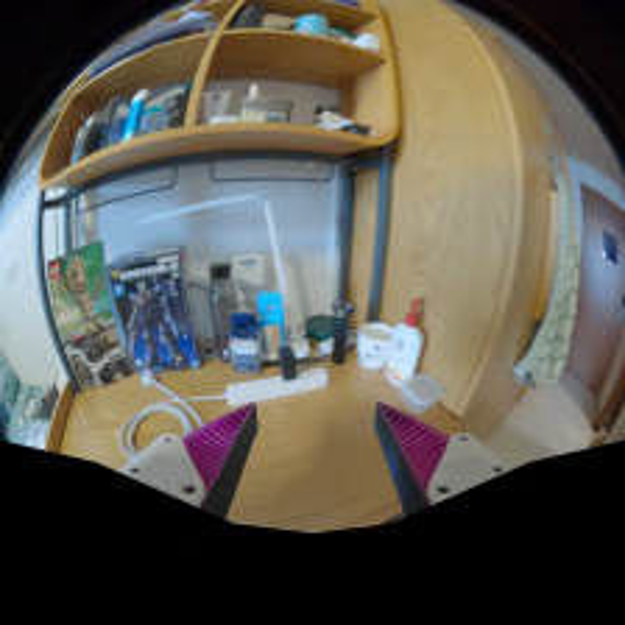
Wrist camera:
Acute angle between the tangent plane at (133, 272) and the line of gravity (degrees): 3
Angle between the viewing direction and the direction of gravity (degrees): 65
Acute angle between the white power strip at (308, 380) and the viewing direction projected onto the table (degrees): 69
